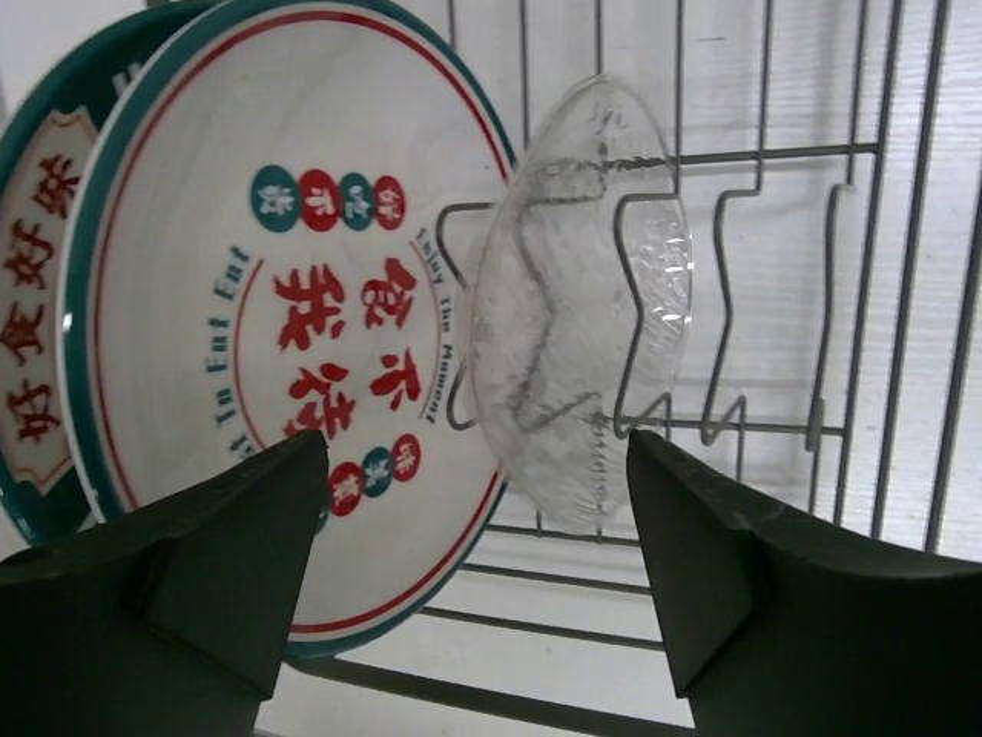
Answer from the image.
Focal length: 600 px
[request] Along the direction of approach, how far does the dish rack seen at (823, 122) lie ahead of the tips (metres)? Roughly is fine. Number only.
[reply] 0.14
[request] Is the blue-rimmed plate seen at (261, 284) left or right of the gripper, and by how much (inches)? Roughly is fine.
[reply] 2 to the left
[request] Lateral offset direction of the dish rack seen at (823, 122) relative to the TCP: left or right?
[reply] right
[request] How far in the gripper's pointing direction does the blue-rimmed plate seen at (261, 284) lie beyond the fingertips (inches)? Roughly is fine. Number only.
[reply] 2
